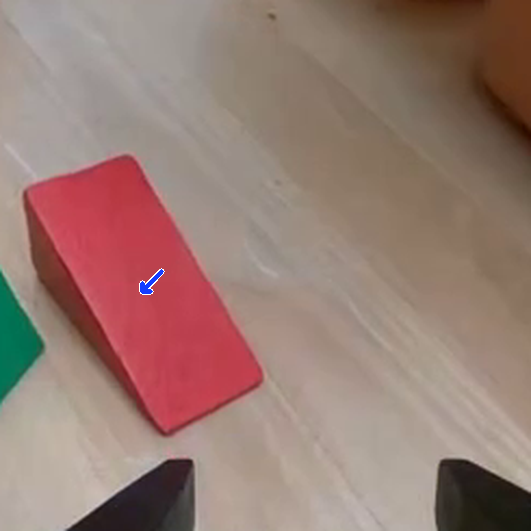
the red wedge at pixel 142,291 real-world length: 6.5 cm
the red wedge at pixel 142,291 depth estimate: 16.1 cm
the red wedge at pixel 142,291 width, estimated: 3.2 cm
